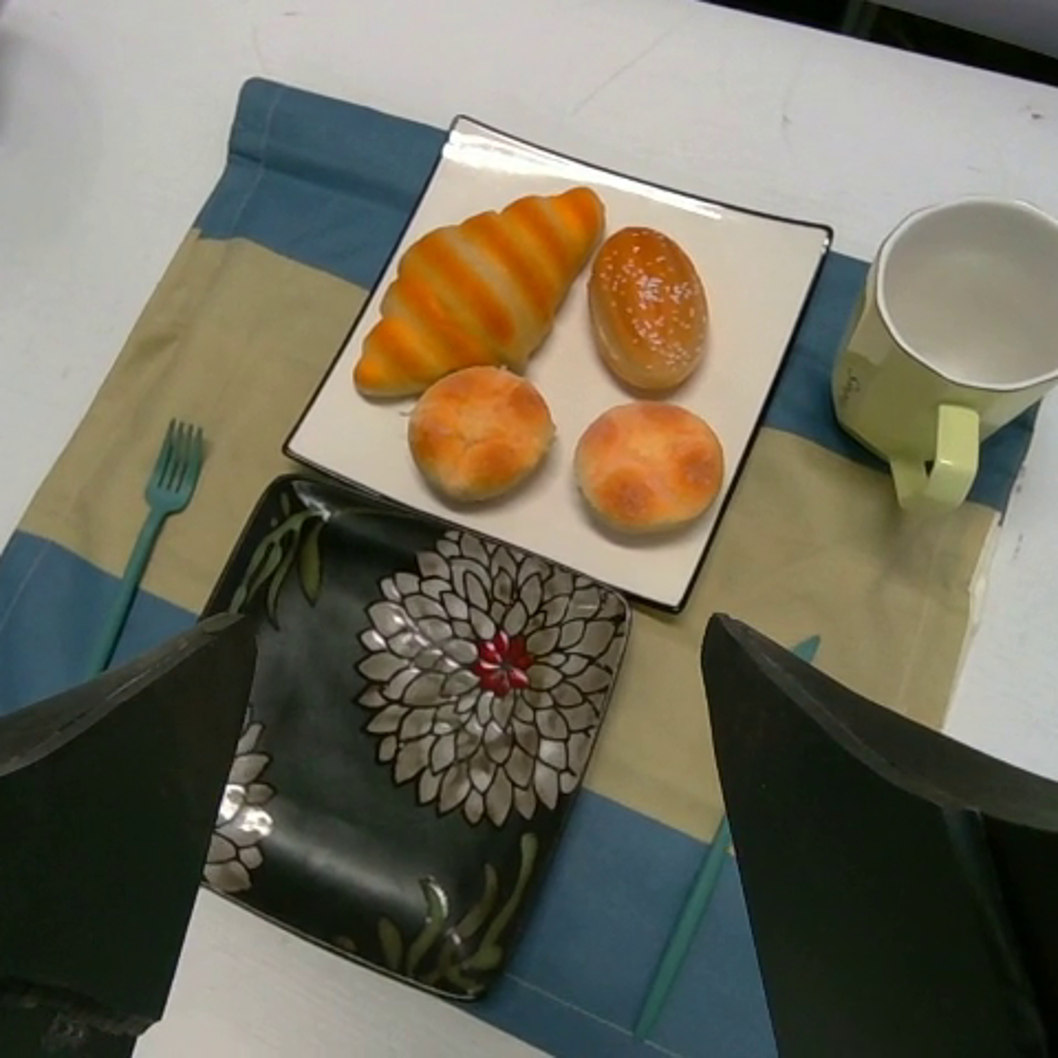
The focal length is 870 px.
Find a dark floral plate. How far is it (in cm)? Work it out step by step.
Position in the image: (439, 666)
Edge pixels: (298, 934), (460, 529)
Apparent size = √((460 - 298)² + (934 - 529)²) = 436 px
Physical size ≈ 19.3 cm
Depth = focal length · physical size / apparent size = 870 · 19.3 / 436 = 38.5 cm
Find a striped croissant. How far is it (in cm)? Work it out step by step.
Position in the image: (474, 296)
Edge pixels: (463, 221), (494, 364)
Apparent size = √((494 - 463)² + (364 - 221)²) = 146 px
Physical size ≈ 7.3 cm
Depth = focal length · physical size / apparent size = 870 · 7.3 / 146 = 43.5 cm
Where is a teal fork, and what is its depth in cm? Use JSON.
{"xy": [170, 486], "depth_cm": 45.8}
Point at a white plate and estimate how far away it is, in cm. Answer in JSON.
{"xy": [759, 263], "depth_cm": 43.7}
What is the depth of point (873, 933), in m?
0.08
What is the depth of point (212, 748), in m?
0.13
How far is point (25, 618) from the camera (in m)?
0.45
